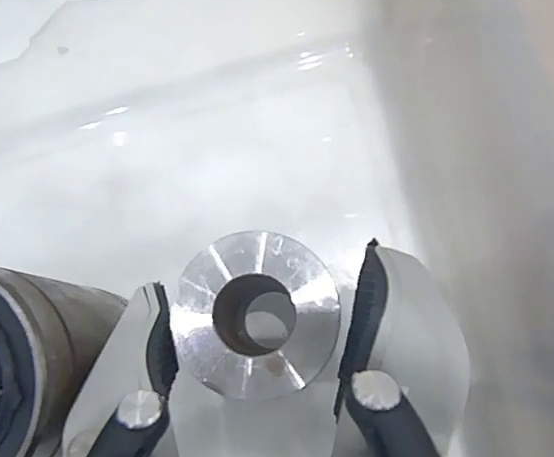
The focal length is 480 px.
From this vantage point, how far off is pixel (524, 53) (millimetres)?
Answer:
about 83 mm
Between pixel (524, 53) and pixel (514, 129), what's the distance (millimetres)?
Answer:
about 14 mm
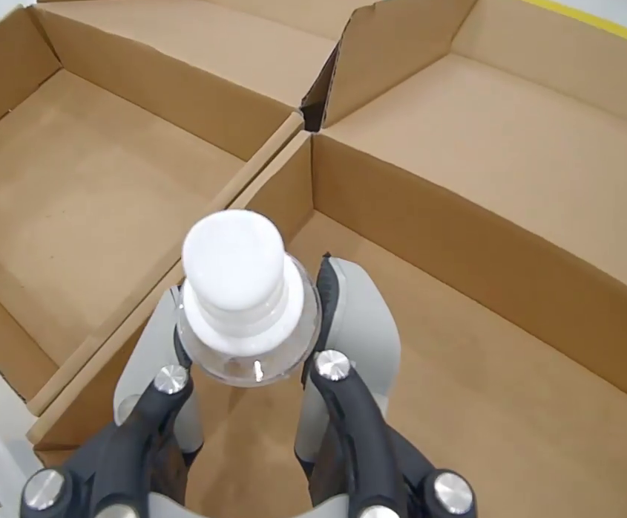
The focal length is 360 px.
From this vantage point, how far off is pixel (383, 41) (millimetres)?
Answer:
about 220 mm
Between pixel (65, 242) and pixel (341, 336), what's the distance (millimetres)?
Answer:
about 253 mm
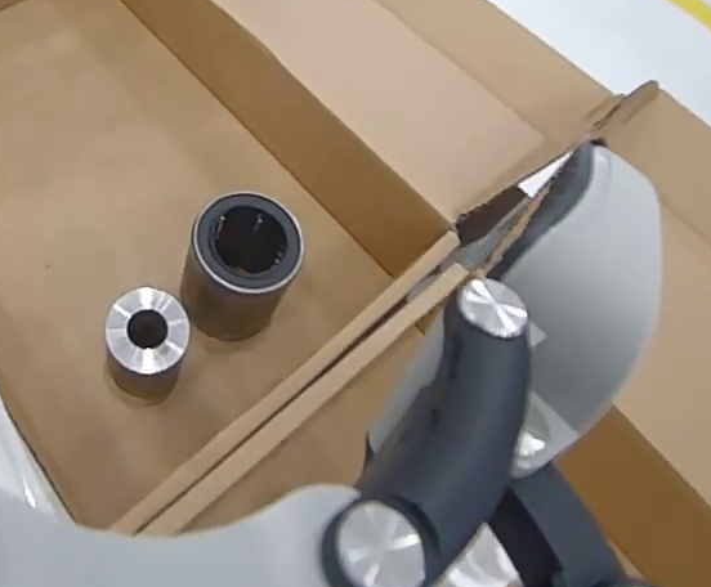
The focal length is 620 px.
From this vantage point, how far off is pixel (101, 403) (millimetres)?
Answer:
about 304 mm
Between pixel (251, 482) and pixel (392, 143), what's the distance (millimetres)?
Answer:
about 180 mm
